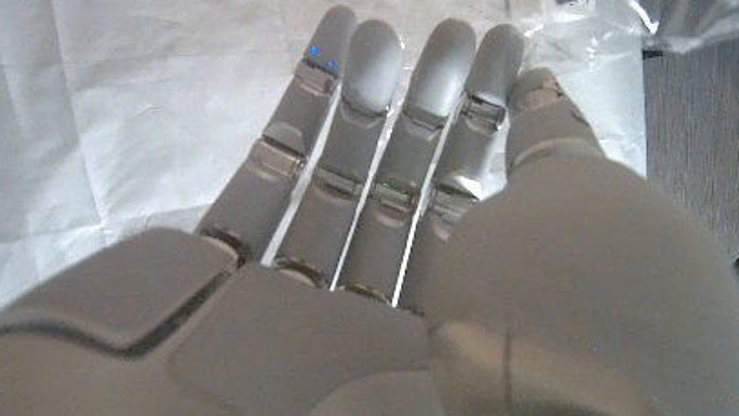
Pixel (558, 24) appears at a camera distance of seventy-three centimetres.
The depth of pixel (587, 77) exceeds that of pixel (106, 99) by thirty-two centimetres.
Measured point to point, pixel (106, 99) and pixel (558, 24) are seventy-three centimetres apart.
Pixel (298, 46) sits fifty-two centimetres from the camera.
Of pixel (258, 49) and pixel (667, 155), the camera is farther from pixel (667, 155).
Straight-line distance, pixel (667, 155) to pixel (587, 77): one hundred thirteen centimetres.
